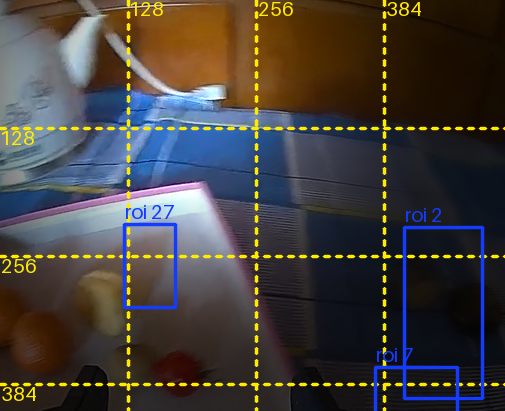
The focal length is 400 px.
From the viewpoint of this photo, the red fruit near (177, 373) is 7.6 inches away.
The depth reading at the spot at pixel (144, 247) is 11.7 inches.
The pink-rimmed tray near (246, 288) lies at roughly 9.5 inches from the camera.
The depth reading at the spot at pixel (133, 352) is 7.8 inches.
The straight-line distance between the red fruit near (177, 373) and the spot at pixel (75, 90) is 12.9 inches.
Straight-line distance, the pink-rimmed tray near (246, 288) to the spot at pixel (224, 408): 3.0 inches.
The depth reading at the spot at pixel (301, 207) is 14.5 inches.
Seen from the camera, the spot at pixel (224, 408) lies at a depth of 7.9 inches.
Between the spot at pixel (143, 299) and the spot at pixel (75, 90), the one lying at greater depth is the spot at pixel (75, 90).
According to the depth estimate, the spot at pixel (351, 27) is 19.6 inches from the camera.
